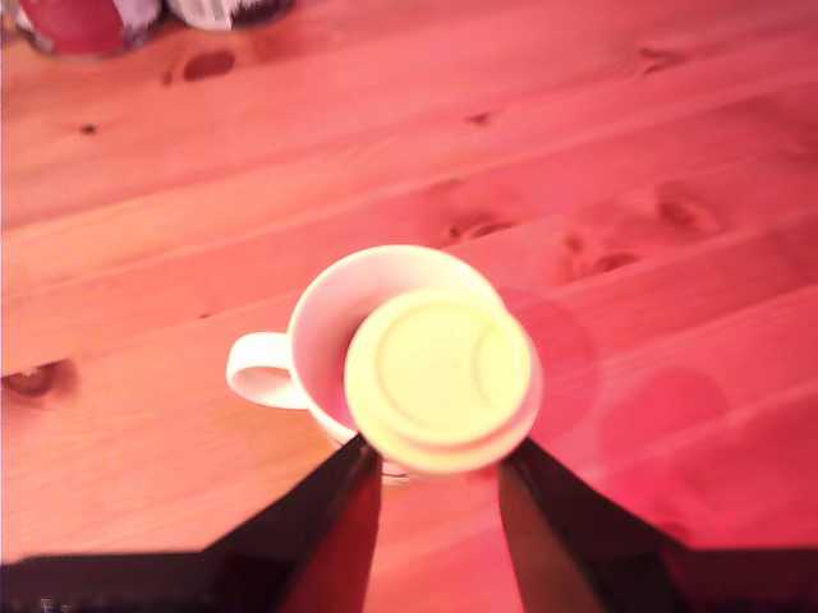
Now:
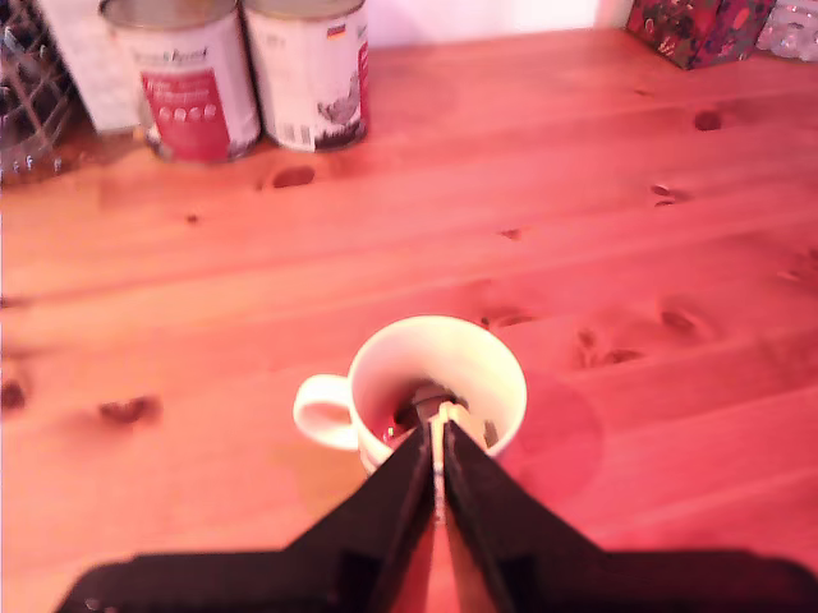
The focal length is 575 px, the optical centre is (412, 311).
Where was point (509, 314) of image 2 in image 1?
[483, 222]
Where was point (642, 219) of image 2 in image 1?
[631, 89]
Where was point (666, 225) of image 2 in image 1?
[659, 96]
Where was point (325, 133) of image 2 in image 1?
[241, 4]
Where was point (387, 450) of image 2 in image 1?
[344, 428]
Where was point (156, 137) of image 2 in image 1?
[28, 24]
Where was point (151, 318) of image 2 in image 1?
[50, 262]
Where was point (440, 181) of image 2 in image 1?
[390, 59]
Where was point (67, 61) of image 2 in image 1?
out of view
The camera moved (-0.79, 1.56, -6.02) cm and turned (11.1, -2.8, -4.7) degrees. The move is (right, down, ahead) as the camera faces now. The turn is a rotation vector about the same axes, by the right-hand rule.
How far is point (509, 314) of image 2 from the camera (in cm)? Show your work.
In image 1: (483, 222)
Lens distortion: small
Without the rotation = (483, 222) rotated by (-11.1, 2.8, 4.7) degrees = (513, 341)
Shift in y = 341 − 314 = 27 px
Pixels from centre = 341 − 311 = 30 px
Depth = (focal length × move down − pixels from centre × move ahead) / shift = (575 × 1.56 − 30 × (-6.02)) / 27 = (897 − (-180.6)) / 27 = 1077.6 / 27 = 39.9 cm
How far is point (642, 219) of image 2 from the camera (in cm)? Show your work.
In image 1: (631, 89)
Lens distortion: small
Without the rotation = (631, 89) rotated by (-11.1, 2.8, 4.7) degrees = (664, 225)
Shift in x = 664 − 642 = 22 px
Pixels from centre = 664 − 412 = 252 px
Depth = (focal length × move right − pixels from centre × move ahead) / shift = (575 × (-0.79) − 252 × (-6.02)) / 22 = (-454.25 − (-1517.04)) / 22 = 1062.79 / 22 = 48.3 cm
